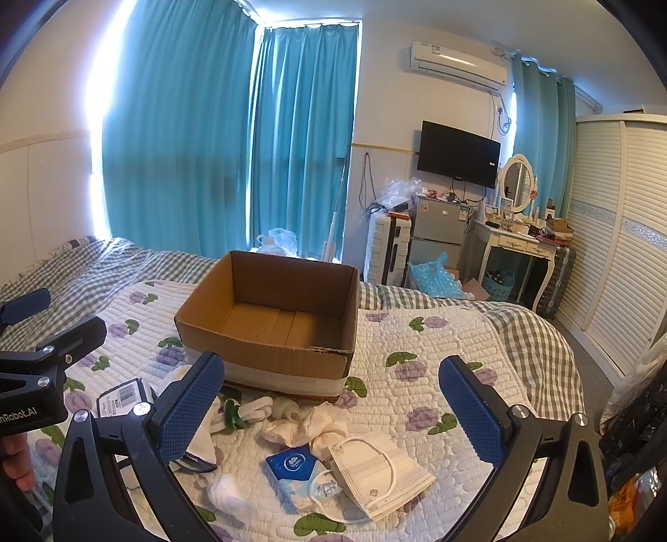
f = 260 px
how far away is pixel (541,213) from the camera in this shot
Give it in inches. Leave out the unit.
68.2
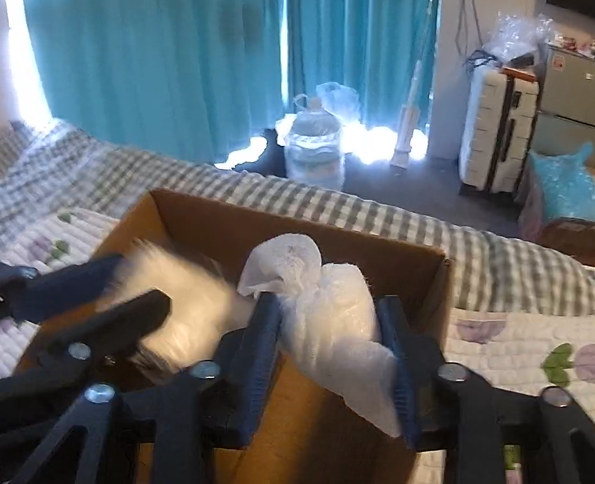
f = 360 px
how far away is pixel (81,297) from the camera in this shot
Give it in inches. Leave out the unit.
5.1
